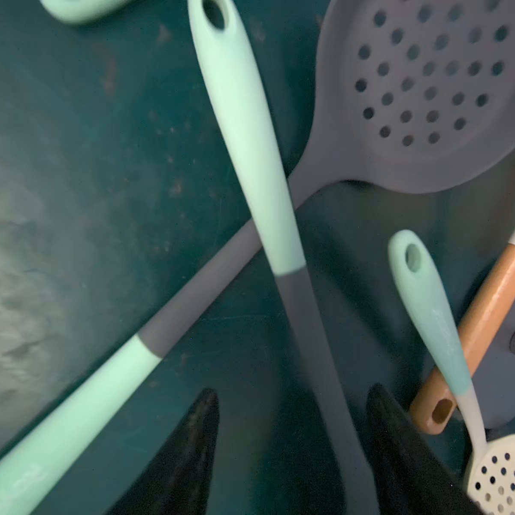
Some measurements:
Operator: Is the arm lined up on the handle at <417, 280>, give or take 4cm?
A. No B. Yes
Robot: A.
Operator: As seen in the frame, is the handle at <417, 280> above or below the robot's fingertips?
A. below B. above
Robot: B.
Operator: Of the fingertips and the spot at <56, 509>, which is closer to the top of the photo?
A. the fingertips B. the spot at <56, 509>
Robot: A.
